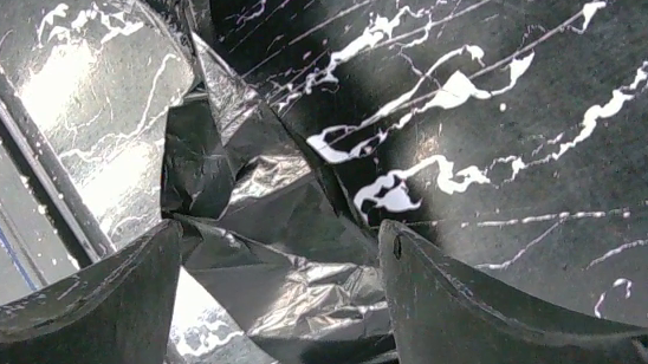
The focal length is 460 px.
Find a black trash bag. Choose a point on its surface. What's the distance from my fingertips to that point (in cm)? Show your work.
Where the fingertips would meet: pixel (281, 234), depth ≈ 14.9 cm
Black trash bag: pixel (276, 246), depth ≈ 22.3 cm
Forward = object depth − fingertip depth = 22.3 − 14.9 = 7.4 cm
Right of the fingertips ≈ -0.4 cm
Down from the fingertips ≈ 1.5 cm
Distance = √(forward² + right² + down²) = √(7.4² + (-0.4)² + 1.5²) = 7.6 cm
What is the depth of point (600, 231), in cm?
20.9
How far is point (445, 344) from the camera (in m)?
0.090
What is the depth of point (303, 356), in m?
0.275
